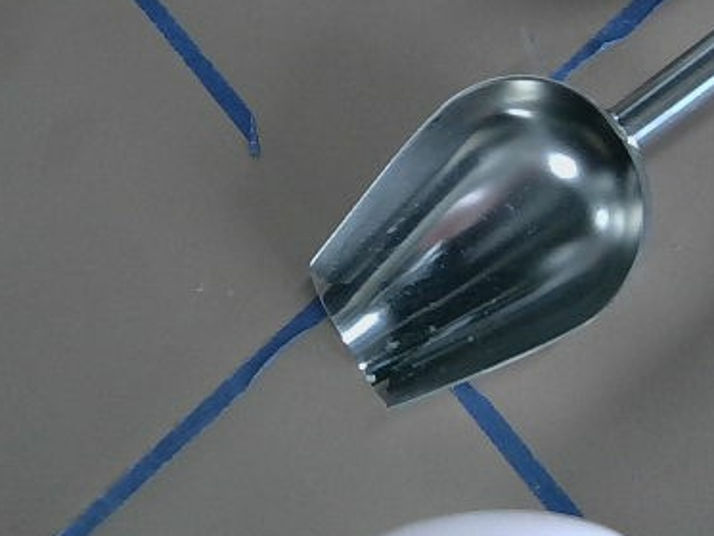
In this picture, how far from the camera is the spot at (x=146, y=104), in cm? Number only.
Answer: 43.1
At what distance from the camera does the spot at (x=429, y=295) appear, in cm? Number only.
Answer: 35.3
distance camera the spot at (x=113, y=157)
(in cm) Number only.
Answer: 43.5
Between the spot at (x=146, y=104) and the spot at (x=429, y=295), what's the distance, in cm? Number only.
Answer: 17.7
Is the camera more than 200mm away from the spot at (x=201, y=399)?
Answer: yes
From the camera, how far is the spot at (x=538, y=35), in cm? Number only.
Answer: 36.2
